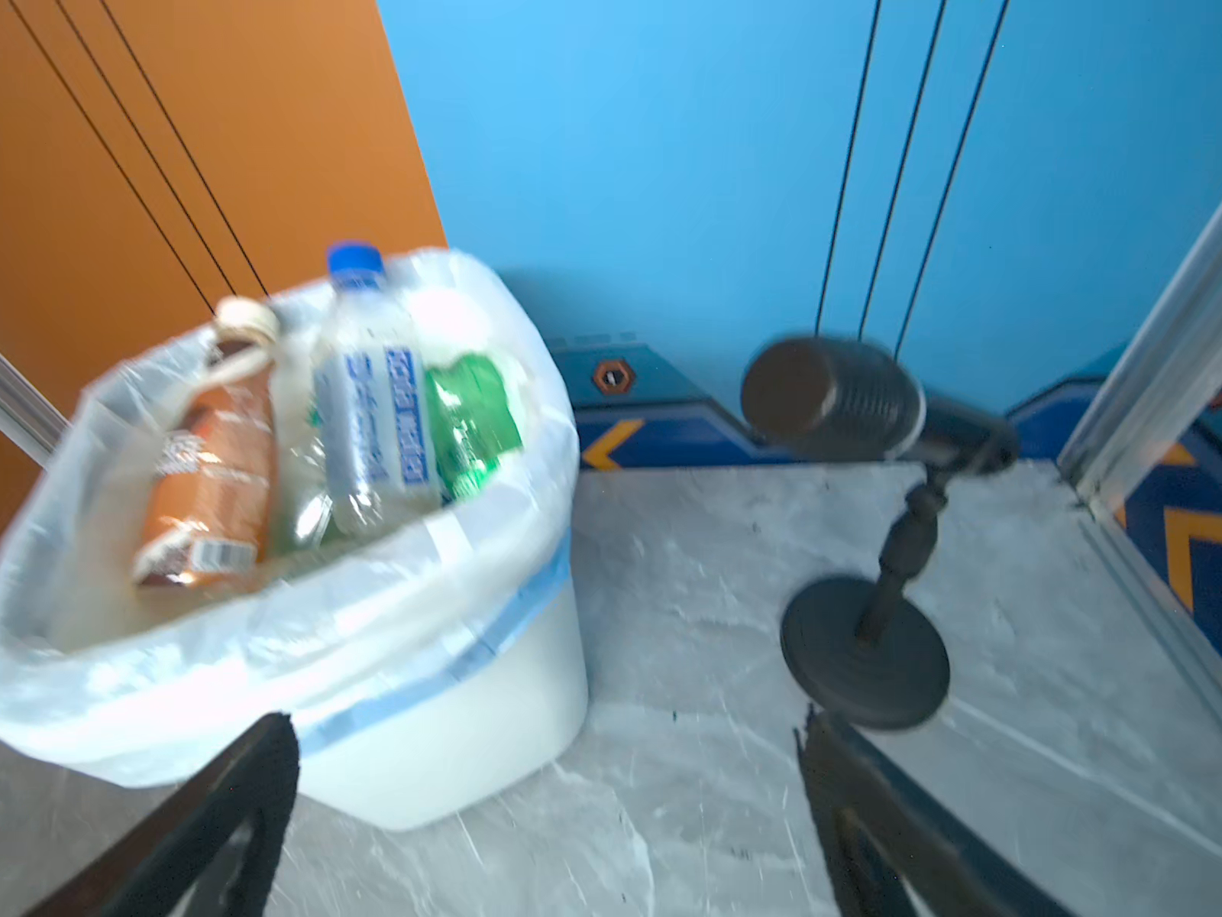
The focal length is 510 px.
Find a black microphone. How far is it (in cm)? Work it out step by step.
Position in the image: (832, 399)
Edge pixels: (876, 461), (885, 351)
Span in the image = sqrt((885 - 876)^2 + (461 - 351)^2) = 110 px
Real span ≈ 3.8 cm
Depth = focal length * real span / span in the image = 510 * 3.8 / 110 = 17.6 cm
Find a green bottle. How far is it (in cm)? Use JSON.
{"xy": [470, 422], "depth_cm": 32.8}
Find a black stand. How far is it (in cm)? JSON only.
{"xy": [863, 647], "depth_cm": 39.0}
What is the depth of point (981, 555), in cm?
44.4
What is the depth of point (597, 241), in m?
0.440
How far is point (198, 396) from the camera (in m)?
0.285
